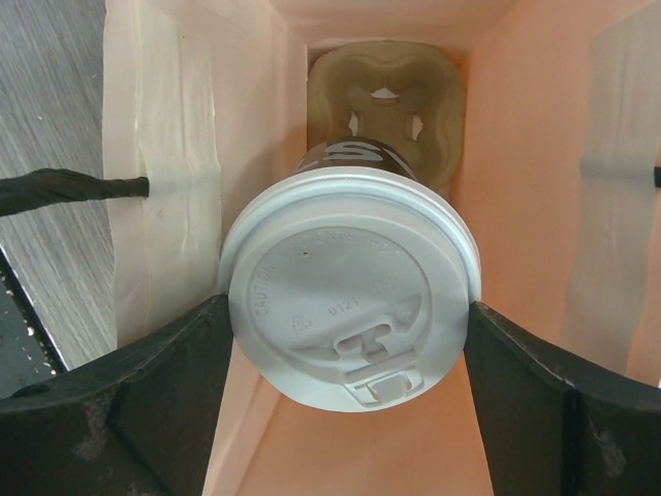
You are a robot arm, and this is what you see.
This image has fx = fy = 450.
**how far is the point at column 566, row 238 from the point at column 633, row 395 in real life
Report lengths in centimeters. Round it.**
9 centimeters

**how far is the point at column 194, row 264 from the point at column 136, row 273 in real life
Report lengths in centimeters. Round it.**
3 centimeters

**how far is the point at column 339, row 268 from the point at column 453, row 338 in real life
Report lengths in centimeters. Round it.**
4 centimeters

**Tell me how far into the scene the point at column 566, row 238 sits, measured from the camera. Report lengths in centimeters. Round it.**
15 centimeters

